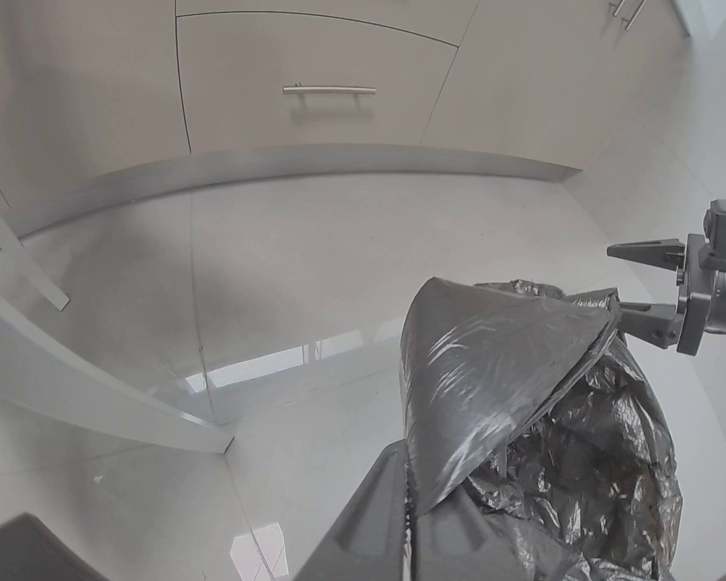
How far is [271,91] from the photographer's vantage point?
15.23 inches

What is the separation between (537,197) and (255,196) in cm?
87.1

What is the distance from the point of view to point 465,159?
71.7 centimetres

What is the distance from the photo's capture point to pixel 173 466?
27.8 centimetres

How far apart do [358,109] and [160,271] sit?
441 millimetres

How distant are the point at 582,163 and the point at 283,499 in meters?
1.287

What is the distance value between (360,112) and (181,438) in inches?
21.39

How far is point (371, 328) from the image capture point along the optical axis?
17.15 inches

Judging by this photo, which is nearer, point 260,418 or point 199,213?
point 260,418

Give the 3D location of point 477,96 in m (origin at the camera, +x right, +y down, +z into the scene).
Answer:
(0.230, -0.420, 0.494)

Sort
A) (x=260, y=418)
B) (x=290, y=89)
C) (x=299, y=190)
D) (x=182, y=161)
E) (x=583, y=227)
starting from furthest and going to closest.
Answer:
1. (x=583, y=227)
2. (x=299, y=190)
3. (x=182, y=161)
4. (x=290, y=89)
5. (x=260, y=418)

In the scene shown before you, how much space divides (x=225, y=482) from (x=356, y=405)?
0.196 meters

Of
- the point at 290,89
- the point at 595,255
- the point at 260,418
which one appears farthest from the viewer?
the point at 595,255

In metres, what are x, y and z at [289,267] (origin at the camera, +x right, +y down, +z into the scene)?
(-0.124, -0.040, 0.471)

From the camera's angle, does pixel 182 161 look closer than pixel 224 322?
No

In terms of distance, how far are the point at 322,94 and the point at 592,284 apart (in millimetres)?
819

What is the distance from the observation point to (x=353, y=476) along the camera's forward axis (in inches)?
12.27

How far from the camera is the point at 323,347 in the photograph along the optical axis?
0.404 meters

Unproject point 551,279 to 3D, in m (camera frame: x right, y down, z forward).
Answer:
(0.467, -0.032, 0.599)

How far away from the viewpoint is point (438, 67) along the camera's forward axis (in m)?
0.422

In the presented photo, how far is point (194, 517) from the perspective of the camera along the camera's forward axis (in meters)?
0.249

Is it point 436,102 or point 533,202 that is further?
point 533,202

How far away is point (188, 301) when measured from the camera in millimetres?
403
